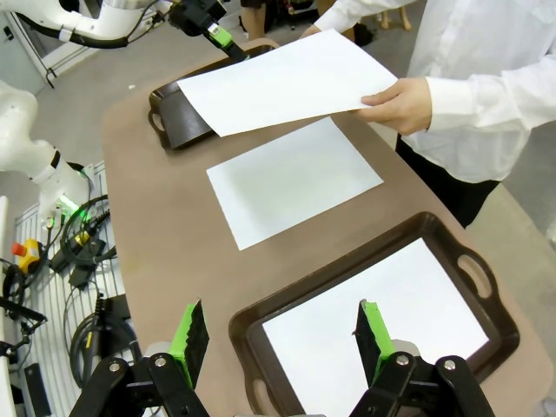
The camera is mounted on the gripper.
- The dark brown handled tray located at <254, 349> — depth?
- 44.7 centimeters.
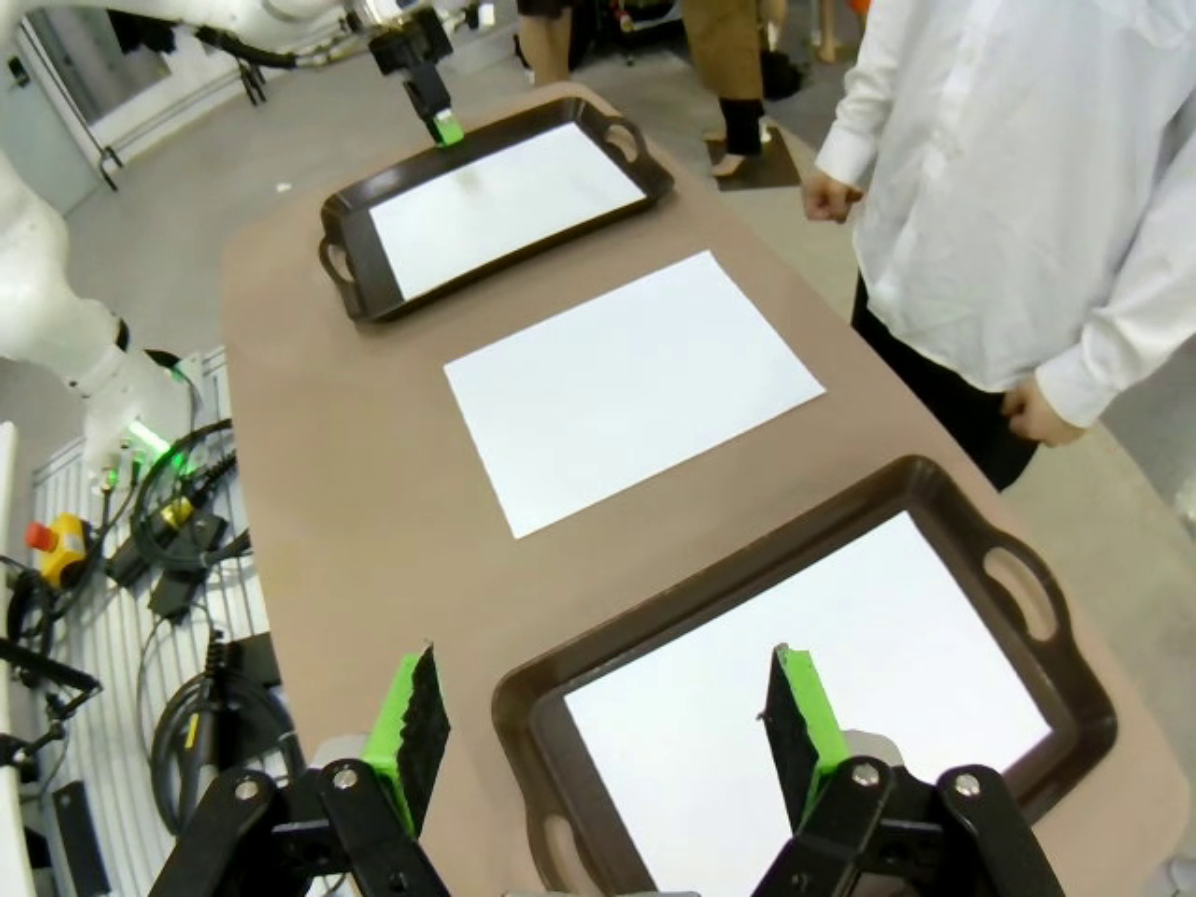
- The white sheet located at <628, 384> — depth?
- 60.3 centimeters.
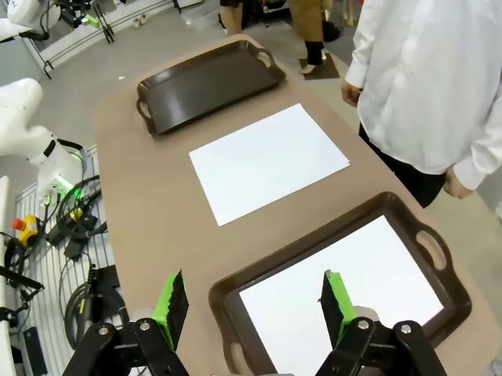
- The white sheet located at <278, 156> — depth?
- 60.3 centimeters.
